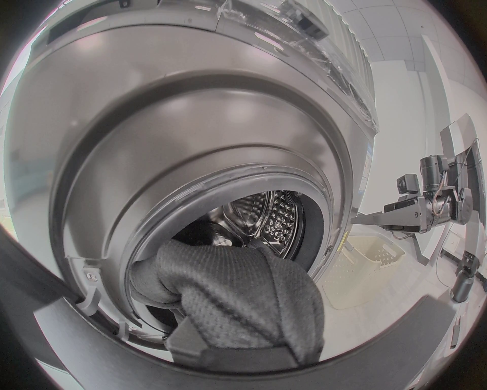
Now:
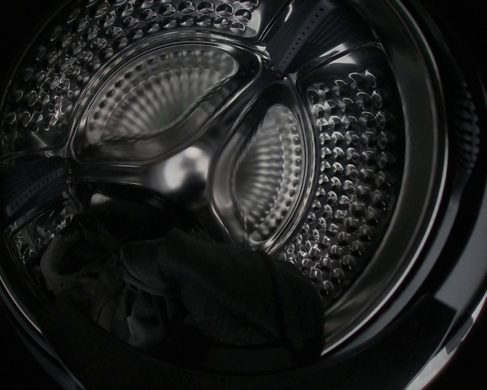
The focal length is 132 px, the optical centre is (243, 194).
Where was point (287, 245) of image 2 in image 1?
[268, 220]
